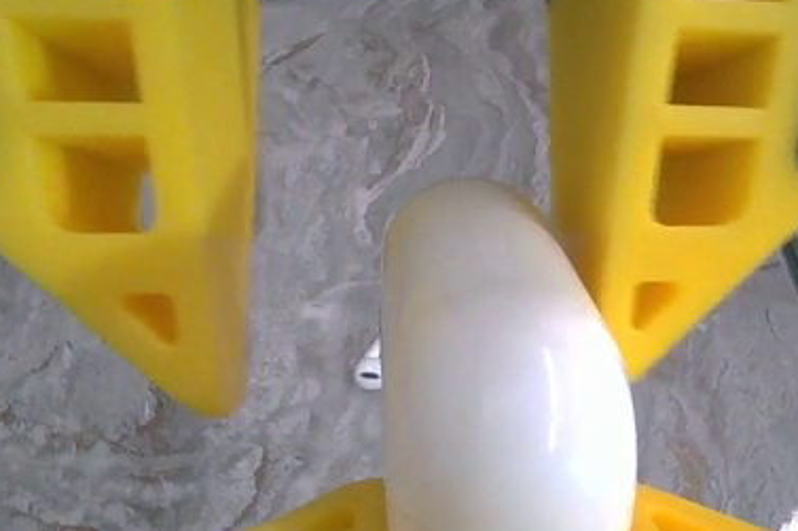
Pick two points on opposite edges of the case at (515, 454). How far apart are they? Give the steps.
Real span ≈ 2.0 cm
Opposite edges: (386, 457), (636, 452)
Span in pixels = √((636 − 386)² + (457 − 452)²) = 250 px
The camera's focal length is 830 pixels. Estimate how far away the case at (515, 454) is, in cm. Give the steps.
Depth = focal length × real span / span in pixels = 830 × 2.0 / 250 = 6.6 cm
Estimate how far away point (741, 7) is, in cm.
8.1
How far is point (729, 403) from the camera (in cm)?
38.8
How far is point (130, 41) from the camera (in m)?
0.080
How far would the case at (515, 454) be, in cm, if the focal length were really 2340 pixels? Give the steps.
Depth = focal length × real span / span in pixels = 2340 × 2.0 / 250 = 18.7 cm
